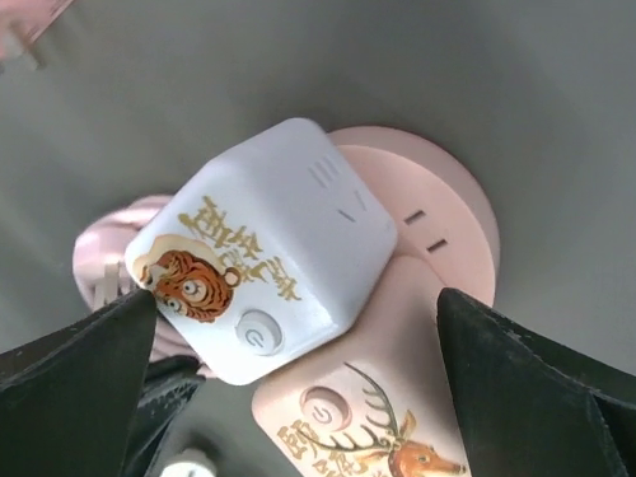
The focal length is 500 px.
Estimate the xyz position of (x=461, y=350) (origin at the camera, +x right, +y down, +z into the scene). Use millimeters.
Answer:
(36, 28, 128)

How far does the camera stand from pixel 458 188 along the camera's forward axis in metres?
0.170

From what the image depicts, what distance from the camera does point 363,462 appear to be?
0.459ft

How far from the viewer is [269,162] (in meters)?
0.131

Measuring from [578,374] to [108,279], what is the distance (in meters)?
0.213

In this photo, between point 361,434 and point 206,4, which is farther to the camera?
point 206,4

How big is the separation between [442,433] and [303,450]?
0.042 metres

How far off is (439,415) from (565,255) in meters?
0.096

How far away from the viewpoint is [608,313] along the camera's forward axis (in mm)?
195

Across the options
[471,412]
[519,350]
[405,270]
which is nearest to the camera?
[519,350]

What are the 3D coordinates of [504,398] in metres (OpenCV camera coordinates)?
(0.038, 0.032, 0.101)

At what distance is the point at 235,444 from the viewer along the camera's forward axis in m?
0.299

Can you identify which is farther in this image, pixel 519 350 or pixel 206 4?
pixel 206 4

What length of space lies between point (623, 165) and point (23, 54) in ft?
0.844

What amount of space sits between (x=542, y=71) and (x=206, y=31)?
12.9 cm

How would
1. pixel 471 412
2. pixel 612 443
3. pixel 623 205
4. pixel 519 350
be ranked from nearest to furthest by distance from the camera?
pixel 612 443 < pixel 519 350 < pixel 471 412 < pixel 623 205

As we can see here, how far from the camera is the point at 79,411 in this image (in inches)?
3.81

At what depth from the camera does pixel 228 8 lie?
194 mm

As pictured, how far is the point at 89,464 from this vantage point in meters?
0.102

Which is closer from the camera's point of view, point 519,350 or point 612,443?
point 612,443

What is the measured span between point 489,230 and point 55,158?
0.215 meters

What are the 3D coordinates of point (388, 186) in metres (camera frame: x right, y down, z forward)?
(0.024, -0.018, 0.170)

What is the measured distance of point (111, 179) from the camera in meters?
0.248
